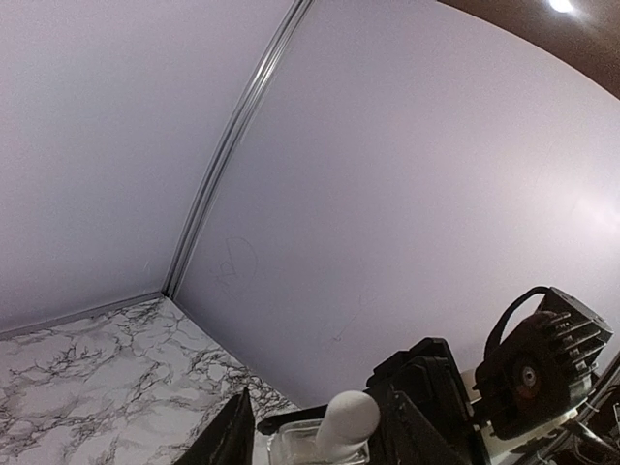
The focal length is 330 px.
Input: The white cap sideways from the fingers: how far in cm?
Output: right 0.9 cm
Input: to point at the bottle how must the gripper move in left right and up down
Use cm.
Output: right 0.5 cm and down 0.6 cm
